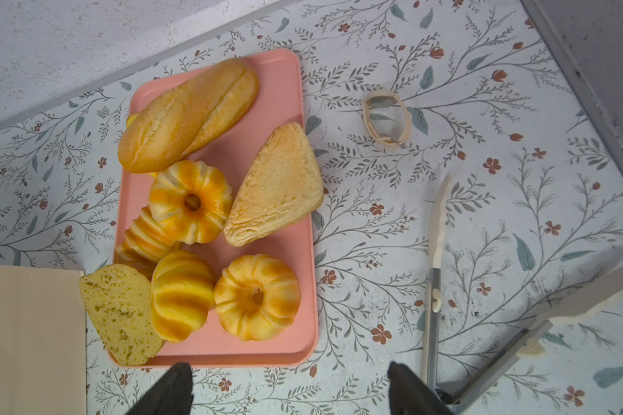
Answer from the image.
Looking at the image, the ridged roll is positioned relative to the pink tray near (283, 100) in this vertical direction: down.
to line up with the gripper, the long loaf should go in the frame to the right.
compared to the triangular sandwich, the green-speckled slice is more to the left in this shot.
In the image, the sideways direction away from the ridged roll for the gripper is right.
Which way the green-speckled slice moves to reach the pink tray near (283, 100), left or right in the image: right.
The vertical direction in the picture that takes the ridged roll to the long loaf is up.
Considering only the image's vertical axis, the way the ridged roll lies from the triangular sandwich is down.
